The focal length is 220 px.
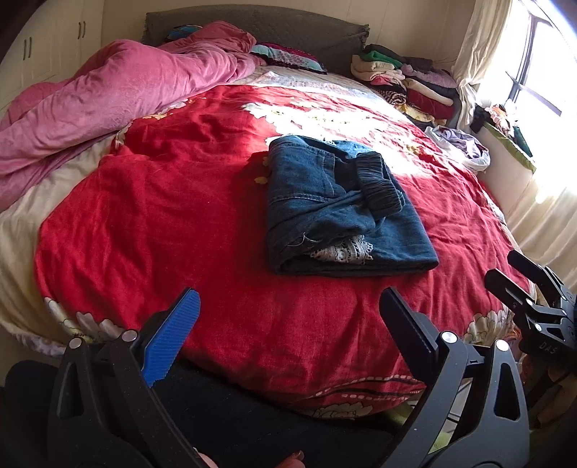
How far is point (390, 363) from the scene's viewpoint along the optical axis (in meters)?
0.171

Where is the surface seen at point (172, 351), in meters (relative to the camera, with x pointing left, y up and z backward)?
(0.049, -0.052, -0.076)

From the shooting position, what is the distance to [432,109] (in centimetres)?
137.7

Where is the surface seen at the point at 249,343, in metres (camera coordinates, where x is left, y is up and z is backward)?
(0.031, -0.091, -0.160)

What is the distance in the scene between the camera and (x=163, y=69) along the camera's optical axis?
350mm

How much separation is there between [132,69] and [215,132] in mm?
256

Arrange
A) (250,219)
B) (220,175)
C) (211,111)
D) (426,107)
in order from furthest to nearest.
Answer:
(426,107), (211,111), (220,175), (250,219)

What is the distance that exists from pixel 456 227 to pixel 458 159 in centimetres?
135.0

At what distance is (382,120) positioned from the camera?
62.0 centimetres

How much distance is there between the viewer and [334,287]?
199mm

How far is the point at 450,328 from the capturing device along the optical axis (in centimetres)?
19.0

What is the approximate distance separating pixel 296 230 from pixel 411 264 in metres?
0.134

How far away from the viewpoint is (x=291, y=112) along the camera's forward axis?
449 millimetres

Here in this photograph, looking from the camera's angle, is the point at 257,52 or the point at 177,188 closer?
the point at 177,188

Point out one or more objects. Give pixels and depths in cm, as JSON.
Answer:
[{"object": "jeans", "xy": [343, 212], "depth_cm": 18.5}, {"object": "bed", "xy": [180, 202], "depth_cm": 22.5}]

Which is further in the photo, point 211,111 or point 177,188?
point 211,111

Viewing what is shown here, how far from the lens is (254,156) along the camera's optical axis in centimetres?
30.4

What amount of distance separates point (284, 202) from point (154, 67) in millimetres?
457
